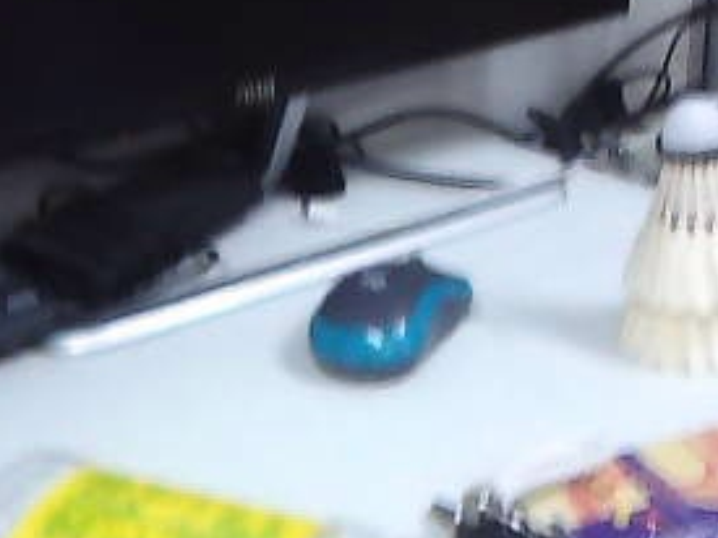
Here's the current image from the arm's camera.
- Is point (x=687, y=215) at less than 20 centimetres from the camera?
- No.
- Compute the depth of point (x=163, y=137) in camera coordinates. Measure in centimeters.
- 69.0 centimetres.
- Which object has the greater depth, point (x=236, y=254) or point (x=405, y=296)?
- Point (x=236, y=254).
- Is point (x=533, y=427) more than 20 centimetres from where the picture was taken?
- Yes.
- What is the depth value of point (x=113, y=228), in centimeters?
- 60.0 centimetres.
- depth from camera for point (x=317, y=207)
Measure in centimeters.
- 68.7 centimetres.
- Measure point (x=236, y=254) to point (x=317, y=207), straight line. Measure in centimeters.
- 6.9 centimetres.
